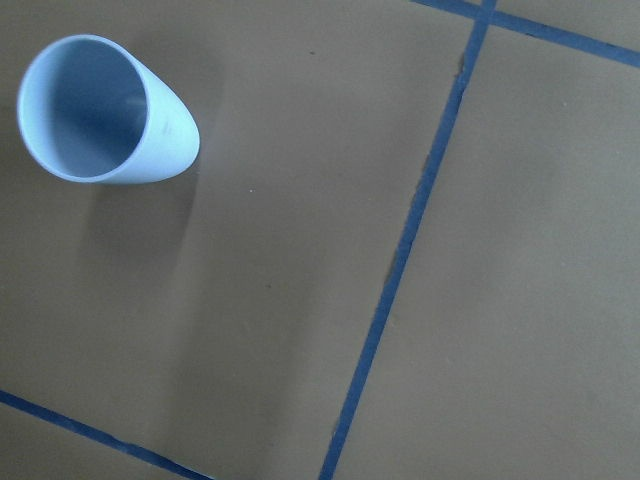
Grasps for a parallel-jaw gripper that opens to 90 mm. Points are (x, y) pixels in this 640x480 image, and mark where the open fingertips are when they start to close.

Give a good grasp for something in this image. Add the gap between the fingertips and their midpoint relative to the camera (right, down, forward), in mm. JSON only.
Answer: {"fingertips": [[88, 189], [135, 48]], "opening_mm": 90, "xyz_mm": [-127, -72, 280]}

